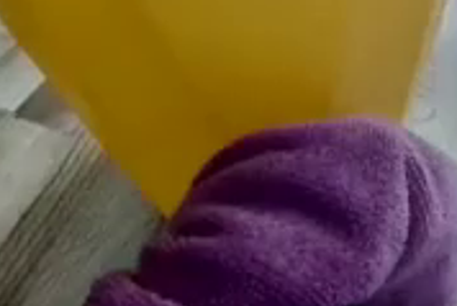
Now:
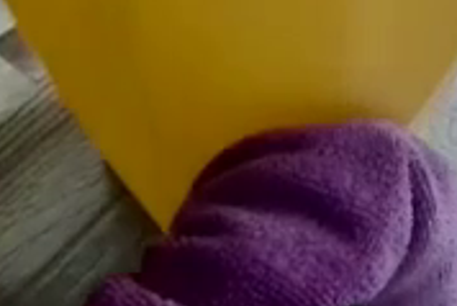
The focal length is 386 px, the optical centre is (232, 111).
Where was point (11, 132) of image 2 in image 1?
[65, 180]
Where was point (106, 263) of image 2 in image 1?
hidden
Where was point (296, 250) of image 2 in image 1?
on the gripper
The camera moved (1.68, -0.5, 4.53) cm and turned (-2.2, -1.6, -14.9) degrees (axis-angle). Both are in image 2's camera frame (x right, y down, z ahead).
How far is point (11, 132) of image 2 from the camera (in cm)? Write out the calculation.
In image 1: (65, 180)
Lens distortion: too large to triangulate
Depth ≈ 21.9 cm
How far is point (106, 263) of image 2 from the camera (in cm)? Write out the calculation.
In image 1: hidden, so can't triangulate
Depth ≈ 16.6 cm
